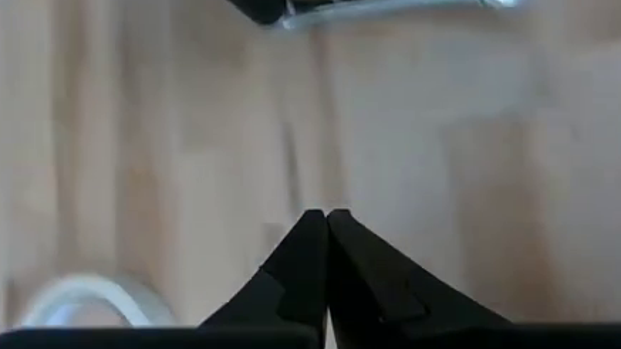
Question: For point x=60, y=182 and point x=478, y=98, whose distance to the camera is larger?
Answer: Point x=60, y=182.

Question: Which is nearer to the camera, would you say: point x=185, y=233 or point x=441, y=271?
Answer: Point x=441, y=271.

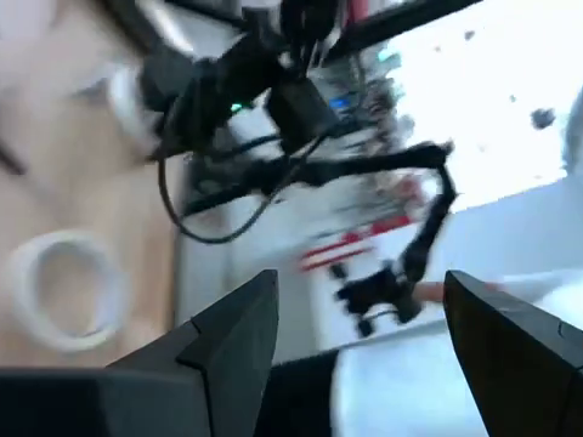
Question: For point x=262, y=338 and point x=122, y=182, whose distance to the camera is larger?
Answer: Point x=122, y=182.

